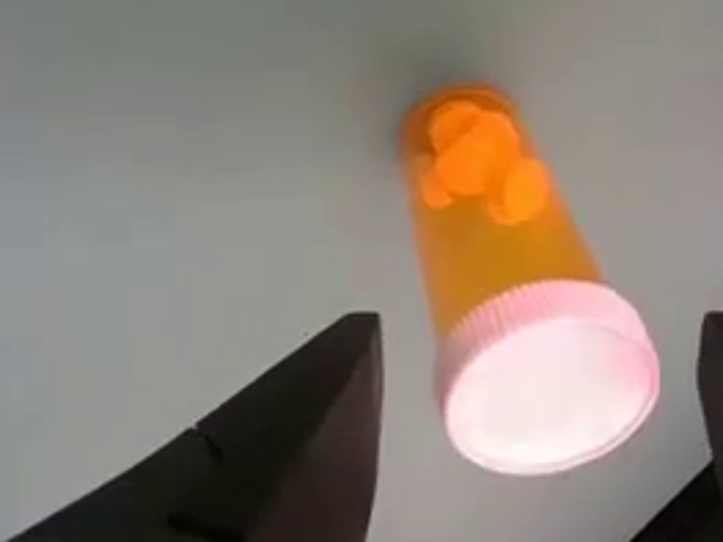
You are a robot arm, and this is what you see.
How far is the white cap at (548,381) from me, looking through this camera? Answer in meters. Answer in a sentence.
Seen from the camera, the white cap at (548,381) lies at a depth of 0.093 meters.

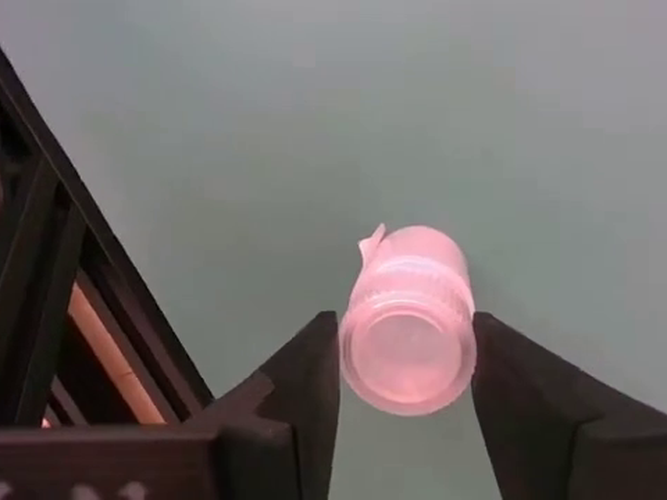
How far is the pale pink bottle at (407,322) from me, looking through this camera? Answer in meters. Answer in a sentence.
Seen from the camera, the pale pink bottle at (407,322) lies at a depth of 0.098 meters.

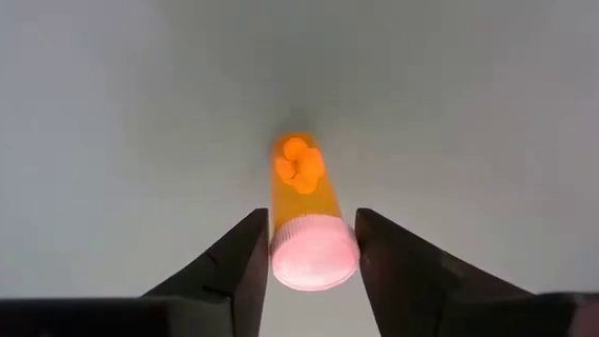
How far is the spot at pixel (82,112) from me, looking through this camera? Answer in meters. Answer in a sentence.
Seen from the camera, the spot at pixel (82,112) lies at a depth of 0.145 meters.

